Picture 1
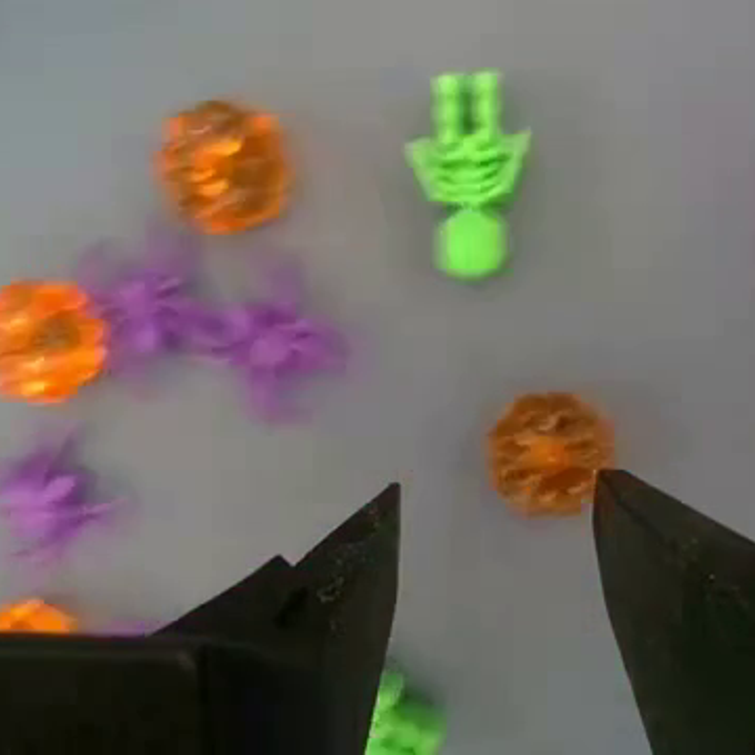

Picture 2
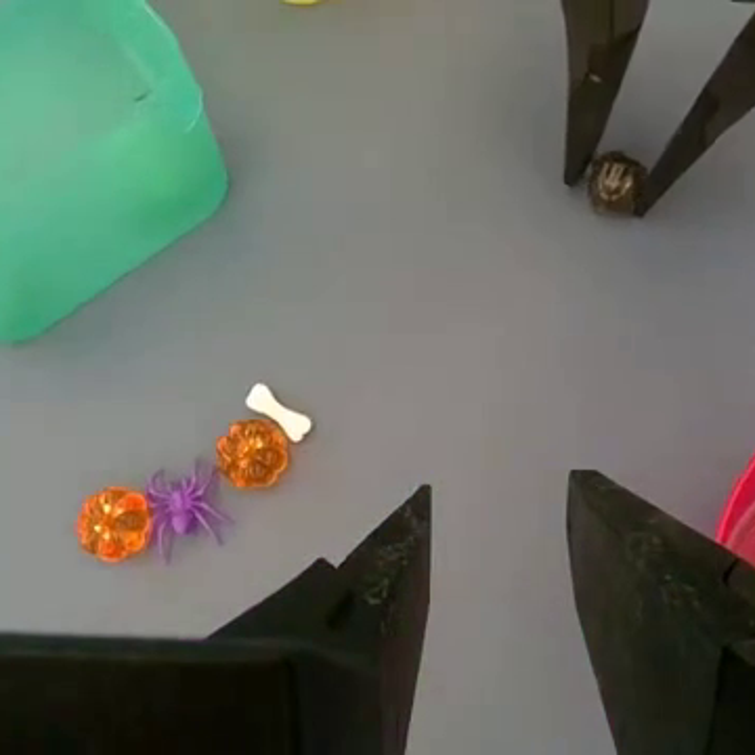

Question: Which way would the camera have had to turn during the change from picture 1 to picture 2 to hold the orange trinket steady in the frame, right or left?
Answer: left

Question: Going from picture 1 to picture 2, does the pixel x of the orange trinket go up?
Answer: no

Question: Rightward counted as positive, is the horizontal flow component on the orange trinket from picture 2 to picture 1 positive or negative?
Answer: positive

